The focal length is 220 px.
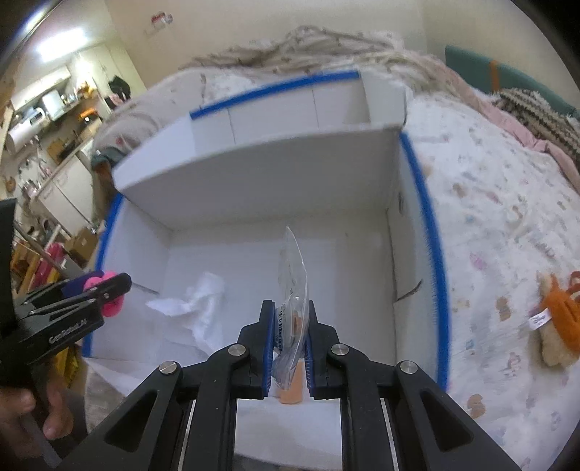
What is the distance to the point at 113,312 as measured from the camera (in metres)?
0.160

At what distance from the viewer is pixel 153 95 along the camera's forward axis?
1.871 feet

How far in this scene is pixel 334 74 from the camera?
287mm

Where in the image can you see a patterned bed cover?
[508,225]

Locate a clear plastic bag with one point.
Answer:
(292, 283)

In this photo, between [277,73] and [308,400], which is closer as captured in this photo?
[308,400]

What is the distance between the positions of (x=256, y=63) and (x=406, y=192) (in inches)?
56.75

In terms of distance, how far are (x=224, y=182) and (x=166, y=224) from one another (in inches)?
6.42

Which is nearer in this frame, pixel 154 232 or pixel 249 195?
pixel 249 195

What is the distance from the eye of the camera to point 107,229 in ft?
0.710

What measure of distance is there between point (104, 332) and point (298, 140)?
0.305m

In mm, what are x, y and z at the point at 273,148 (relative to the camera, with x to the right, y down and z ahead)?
(-13, -89, 178)

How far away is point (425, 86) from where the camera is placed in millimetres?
568

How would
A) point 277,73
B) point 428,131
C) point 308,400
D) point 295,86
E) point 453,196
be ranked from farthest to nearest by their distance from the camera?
point 277,73
point 428,131
point 295,86
point 453,196
point 308,400

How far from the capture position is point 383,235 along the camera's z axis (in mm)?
237

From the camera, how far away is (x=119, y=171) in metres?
0.232

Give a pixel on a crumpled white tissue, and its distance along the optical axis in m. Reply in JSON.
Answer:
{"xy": [203, 301], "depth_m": 0.217}

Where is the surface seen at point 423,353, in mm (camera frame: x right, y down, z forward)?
(87, 65, 113)

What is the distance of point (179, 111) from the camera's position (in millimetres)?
582

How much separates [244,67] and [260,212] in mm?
1337
